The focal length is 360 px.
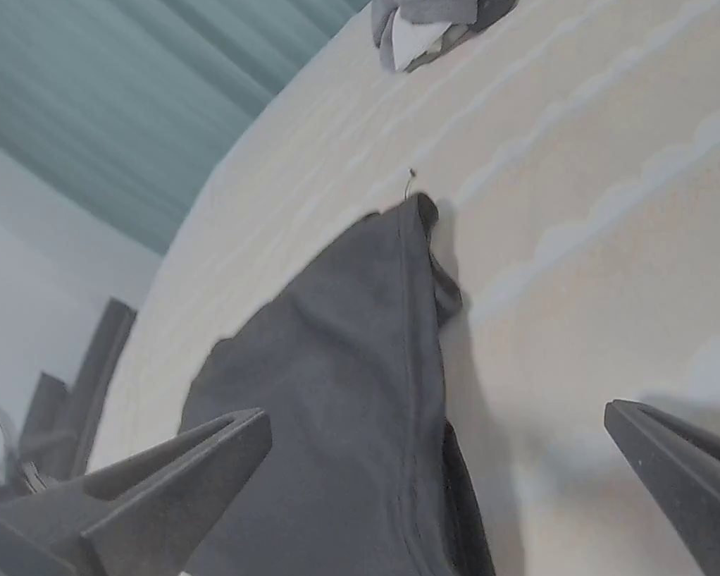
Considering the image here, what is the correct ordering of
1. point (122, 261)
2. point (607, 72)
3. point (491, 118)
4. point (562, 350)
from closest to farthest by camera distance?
point (562, 350)
point (607, 72)
point (491, 118)
point (122, 261)

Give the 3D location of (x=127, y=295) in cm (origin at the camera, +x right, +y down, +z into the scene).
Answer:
(-161.5, 9.3, 239.7)

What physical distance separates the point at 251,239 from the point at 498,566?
0.47 m

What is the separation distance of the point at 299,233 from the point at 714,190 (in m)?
0.34

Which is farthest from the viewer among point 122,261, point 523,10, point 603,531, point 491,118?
point 122,261

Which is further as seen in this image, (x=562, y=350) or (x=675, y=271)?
(x=562, y=350)

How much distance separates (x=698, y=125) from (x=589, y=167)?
0.05 metres

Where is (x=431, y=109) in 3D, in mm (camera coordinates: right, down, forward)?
(58, -150, 282)

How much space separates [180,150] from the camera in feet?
6.33

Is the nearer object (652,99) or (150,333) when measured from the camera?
(652,99)

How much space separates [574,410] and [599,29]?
22.9 centimetres

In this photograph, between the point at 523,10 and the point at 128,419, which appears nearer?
the point at 523,10

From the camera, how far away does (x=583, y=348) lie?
0.11m

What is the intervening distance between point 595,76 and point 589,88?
0.40 inches

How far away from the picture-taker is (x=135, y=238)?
2532mm

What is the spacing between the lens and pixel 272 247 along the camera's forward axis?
422 millimetres

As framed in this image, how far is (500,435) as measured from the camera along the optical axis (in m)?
0.13

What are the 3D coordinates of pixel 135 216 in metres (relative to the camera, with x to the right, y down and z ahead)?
(-1.568, -0.443, 2.354)

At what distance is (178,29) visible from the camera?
138.2 cm

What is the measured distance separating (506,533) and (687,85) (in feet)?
0.66

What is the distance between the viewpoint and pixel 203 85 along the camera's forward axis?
5.301ft

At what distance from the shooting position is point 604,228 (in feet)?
0.41

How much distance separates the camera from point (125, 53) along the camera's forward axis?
4.818ft
